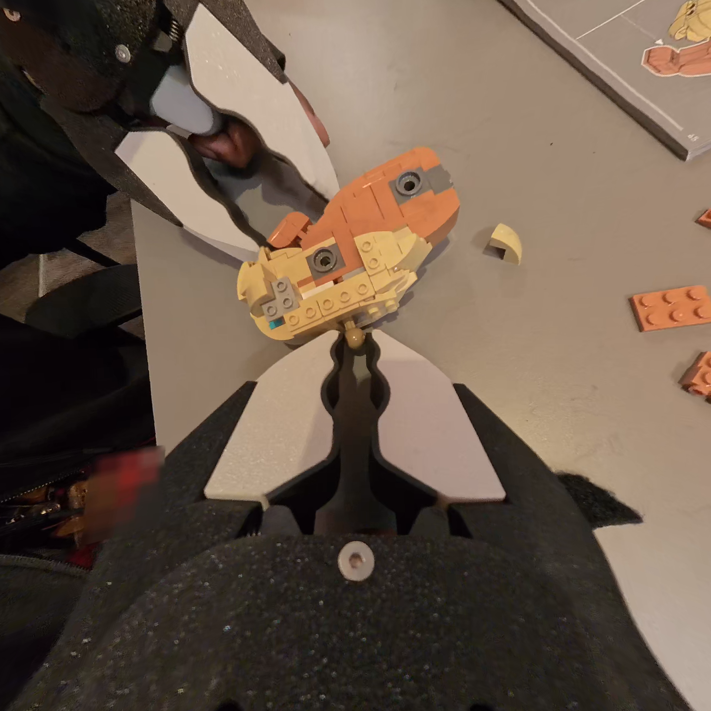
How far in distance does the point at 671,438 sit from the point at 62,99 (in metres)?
0.29

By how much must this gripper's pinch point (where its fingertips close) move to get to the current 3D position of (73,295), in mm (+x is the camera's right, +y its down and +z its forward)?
(-381, -72, 260)

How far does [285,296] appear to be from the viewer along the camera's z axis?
0.13m

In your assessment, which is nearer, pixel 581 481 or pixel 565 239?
pixel 581 481

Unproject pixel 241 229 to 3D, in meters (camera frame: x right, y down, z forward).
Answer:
(-0.061, -0.068, 0.160)

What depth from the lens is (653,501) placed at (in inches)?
4.41

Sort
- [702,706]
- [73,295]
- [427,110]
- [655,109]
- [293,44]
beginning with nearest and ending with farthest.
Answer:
1. [702,706]
2. [655,109]
3. [427,110]
4. [293,44]
5. [73,295]

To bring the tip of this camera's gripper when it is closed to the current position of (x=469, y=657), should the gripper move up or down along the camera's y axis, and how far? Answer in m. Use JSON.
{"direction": "down", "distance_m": 0.050}

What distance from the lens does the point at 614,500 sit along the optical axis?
11.5 centimetres

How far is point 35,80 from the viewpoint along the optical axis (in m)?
0.13

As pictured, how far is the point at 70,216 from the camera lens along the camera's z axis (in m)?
0.25

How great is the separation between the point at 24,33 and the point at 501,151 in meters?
0.22

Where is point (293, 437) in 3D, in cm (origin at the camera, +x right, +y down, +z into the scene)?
(-1.6, 2.1, 7.6)

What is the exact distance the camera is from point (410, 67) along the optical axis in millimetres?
201

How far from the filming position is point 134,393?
0.29m

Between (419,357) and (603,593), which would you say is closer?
(603,593)

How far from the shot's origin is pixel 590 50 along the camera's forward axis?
16.2cm

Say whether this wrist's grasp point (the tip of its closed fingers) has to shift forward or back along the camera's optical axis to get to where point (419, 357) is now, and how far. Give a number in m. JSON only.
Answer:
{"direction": "back", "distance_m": 0.036}

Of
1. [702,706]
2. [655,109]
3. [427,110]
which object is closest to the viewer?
[702,706]

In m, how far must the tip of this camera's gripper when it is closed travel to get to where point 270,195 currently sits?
0.14

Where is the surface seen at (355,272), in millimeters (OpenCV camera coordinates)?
(0, -37, 133)

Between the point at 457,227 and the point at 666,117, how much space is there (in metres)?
0.10

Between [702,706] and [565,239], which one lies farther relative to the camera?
[565,239]

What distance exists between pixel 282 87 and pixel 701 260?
0.20 meters

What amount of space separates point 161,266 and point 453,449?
0.24m

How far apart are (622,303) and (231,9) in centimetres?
20.6

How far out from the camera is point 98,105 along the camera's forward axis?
132 millimetres
